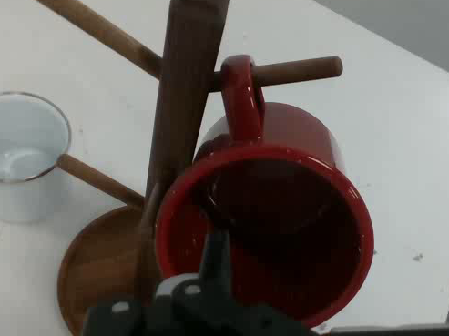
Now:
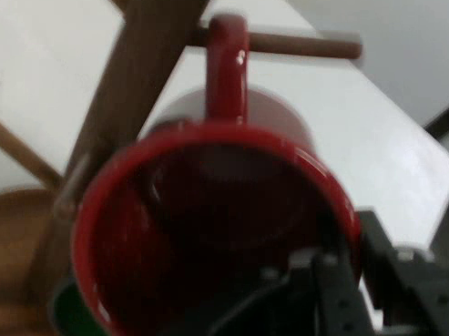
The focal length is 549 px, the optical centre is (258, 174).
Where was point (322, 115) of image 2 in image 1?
[360, 90]
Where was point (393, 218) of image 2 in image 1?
[448, 168]
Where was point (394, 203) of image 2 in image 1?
[446, 153]
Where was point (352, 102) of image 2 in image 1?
[385, 71]
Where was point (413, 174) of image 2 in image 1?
out of view
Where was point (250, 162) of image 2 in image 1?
hidden
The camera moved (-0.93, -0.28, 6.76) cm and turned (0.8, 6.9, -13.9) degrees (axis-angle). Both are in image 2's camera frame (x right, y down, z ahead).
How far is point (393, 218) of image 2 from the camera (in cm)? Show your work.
Same point in image 1: (448, 168)
Lens distortion: small
With the camera's turn undone = (448, 168) rotated by (-0.8, -6.9, 13.9) degrees = (372, 212)
Parallax in x = 372 − 393 = -21 px
Pixels from centre = 372 − 258 = 114 px
Depth = (focal length × move right − pixels from centre × move ahead) ÷ parallax = (549 × (-0.93) − 114 × 6.76) ÷ (-21) = (-510.57 − 770.64) ÷ (-21) = -1281.21 ÷ (-21) = 61.0 cm
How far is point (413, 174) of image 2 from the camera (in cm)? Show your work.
Same point in image 1: out of view, so can't triangulate
Depth ≈ 66.1 cm
